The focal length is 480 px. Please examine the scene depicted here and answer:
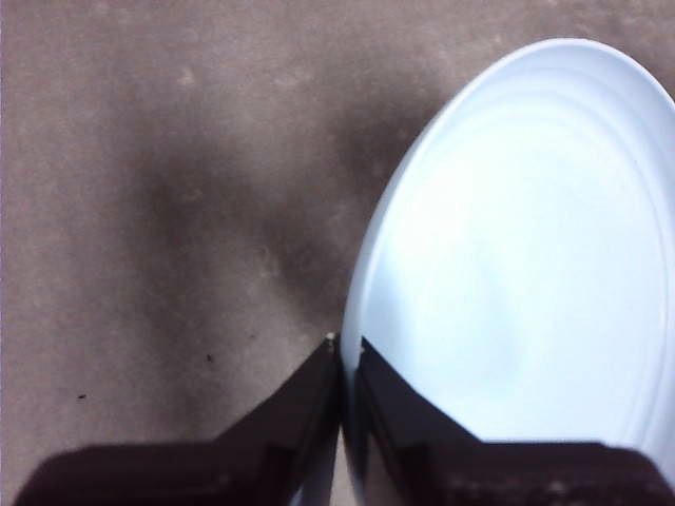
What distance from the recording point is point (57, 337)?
0.291 meters

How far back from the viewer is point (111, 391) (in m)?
0.288

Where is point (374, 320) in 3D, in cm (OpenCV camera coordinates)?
(0.9, 2.0, 14.5)

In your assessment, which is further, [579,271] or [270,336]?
[270,336]

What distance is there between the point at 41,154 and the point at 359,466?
0.318 metres

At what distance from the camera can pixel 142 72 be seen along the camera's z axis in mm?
352

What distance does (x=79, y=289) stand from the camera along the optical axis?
0.302 meters

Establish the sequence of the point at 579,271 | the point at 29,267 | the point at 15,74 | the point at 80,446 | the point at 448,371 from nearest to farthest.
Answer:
1. the point at 448,371
2. the point at 579,271
3. the point at 80,446
4. the point at 29,267
5. the point at 15,74

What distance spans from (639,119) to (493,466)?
0.187 metres

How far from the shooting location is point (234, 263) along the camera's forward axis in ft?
1.057

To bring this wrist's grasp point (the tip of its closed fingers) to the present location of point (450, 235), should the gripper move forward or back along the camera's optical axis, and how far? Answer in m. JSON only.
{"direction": "forward", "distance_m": 0.031}

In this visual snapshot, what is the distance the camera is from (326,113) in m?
0.368

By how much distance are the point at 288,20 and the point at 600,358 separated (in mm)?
333

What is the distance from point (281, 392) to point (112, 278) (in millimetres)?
251

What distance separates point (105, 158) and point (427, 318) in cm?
26.8

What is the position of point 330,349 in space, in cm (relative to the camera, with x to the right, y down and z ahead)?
(-0.4, 2.4, 11.8)

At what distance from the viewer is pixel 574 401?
0.198m

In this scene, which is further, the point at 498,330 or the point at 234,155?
the point at 234,155

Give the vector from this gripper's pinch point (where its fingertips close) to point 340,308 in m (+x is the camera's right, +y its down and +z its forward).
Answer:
(-0.004, 0.010, 0.192)

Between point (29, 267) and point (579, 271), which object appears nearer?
point (579, 271)

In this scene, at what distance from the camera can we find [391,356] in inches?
5.96

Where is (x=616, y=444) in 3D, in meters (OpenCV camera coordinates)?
(0.115, 0.081, 0.203)

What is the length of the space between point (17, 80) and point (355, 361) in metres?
0.352

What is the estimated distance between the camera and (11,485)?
266mm

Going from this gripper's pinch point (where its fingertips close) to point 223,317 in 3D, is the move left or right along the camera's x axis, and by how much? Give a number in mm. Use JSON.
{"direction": "left", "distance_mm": 79}

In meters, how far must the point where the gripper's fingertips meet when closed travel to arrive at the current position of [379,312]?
0.019

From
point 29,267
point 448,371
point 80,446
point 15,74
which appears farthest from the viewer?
point 15,74
